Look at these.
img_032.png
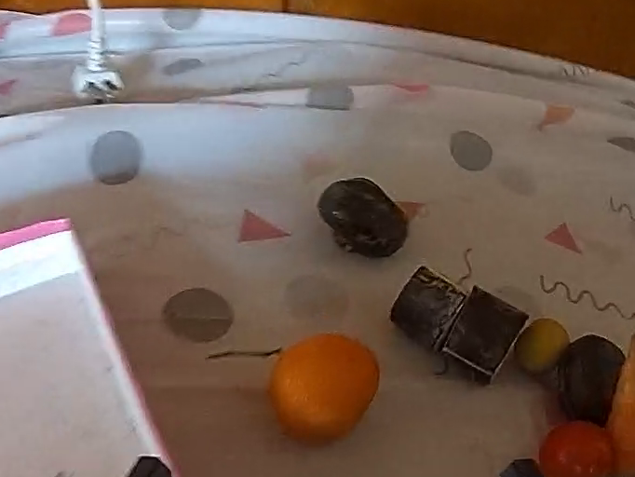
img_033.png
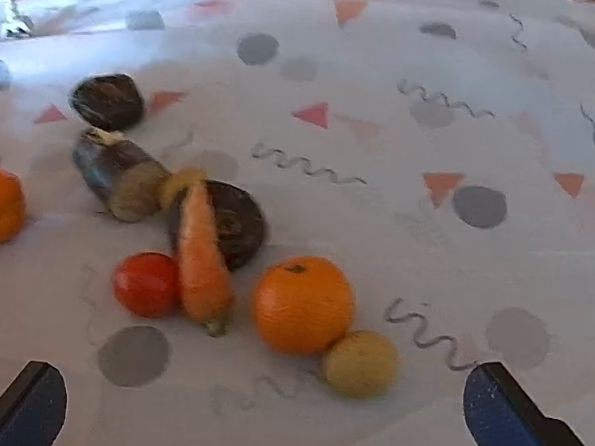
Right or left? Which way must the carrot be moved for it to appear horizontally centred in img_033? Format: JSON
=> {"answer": "right"}
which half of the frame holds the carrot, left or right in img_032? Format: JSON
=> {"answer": "right"}
